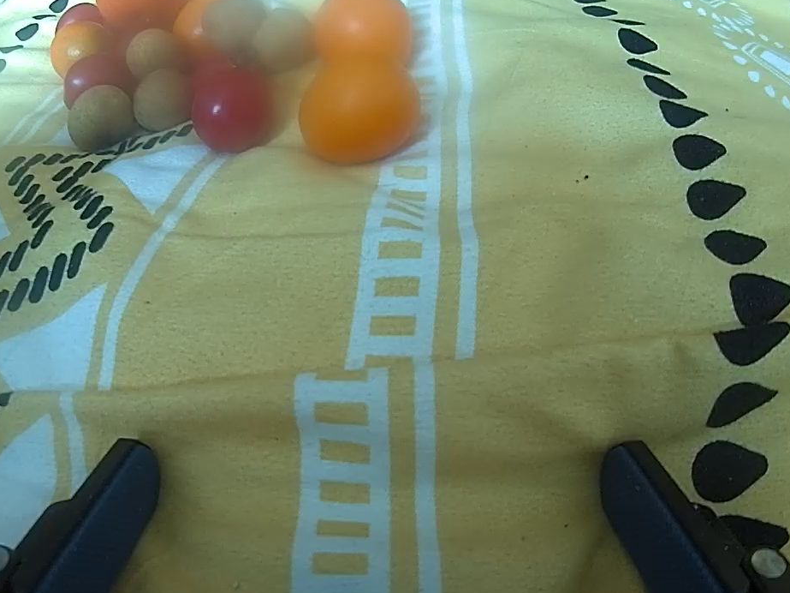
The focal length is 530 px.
1. Imagine wiping the image blank with a sideways stroke beginning at the left border. Does the tomato at pixel <233, 103> vanish ahead of the centre point?
yes
2. Sliding the tomato at pixel <233, 103> toward the orange at pixel <361, 106>? Push it right or left, as the camera sees it?
right
